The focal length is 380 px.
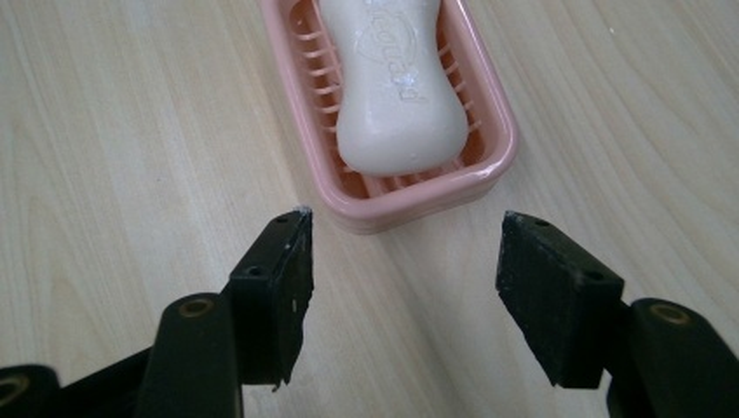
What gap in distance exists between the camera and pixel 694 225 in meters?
0.17

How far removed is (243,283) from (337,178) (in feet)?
0.29

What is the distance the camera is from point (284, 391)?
0.17m

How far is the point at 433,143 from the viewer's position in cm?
13.8

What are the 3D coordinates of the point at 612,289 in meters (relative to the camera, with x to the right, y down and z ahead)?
(0.043, 0.015, 0.067)

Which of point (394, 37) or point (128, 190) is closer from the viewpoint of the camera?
point (394, 37)

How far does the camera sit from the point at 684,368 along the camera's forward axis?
53mm

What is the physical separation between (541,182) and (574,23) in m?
0.09

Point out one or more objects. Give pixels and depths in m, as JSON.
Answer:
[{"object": "dish", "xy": [410, 197], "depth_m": 0.146}, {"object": "soap", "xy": [401, 86], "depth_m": 0.138}]

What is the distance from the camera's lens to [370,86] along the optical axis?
13.9 cm

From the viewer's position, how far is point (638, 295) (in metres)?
0.17

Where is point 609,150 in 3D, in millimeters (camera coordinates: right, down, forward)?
(116, -28, 181)

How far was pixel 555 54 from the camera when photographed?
191mm

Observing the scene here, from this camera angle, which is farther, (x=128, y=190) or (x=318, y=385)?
(x=128, y=190)

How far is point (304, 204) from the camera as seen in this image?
7.12 inches

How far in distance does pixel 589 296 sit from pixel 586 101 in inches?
5.99

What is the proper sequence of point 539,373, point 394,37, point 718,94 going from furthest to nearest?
point 718,94 > point 539,373 > point 394,37

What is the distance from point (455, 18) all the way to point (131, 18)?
0.17 metres
